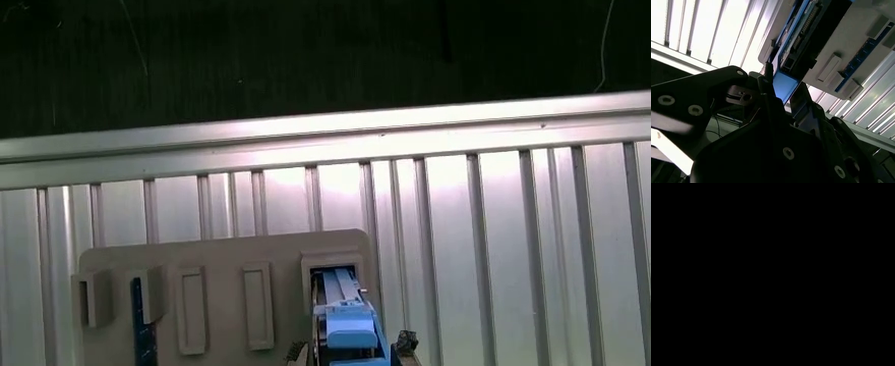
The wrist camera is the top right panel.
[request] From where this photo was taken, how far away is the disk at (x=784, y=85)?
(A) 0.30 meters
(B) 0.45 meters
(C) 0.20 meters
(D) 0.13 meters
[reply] D
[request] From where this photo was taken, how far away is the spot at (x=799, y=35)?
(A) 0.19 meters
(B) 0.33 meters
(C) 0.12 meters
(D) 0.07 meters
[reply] C
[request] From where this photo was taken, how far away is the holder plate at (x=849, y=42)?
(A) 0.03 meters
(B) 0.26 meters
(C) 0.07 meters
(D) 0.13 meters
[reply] B
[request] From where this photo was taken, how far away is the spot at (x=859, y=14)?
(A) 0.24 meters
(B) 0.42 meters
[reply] A
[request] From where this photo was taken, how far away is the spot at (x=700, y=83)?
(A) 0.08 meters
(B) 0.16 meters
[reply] A
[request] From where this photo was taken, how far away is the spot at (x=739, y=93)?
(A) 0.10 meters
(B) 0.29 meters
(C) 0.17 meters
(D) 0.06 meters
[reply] A
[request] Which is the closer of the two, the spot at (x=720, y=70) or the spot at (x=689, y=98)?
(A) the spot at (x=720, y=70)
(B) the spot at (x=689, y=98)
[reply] B
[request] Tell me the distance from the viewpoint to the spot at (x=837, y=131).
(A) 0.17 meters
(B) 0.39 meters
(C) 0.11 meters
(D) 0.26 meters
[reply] C
